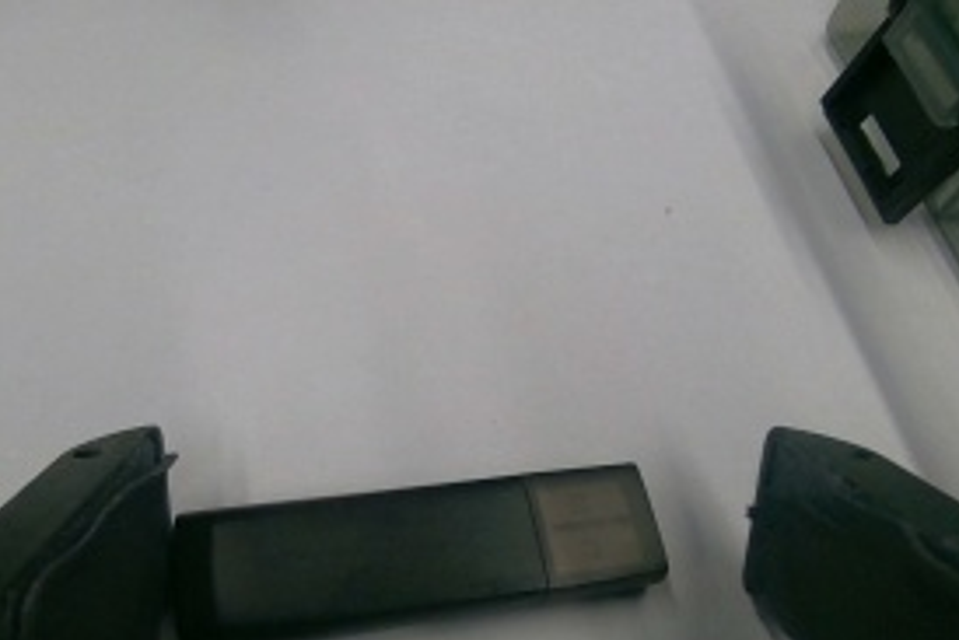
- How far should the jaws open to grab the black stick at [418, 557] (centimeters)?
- 1.6 centimeters
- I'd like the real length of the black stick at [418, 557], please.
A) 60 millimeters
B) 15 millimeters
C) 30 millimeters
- A)
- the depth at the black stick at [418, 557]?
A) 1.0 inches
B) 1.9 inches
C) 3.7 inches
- C)
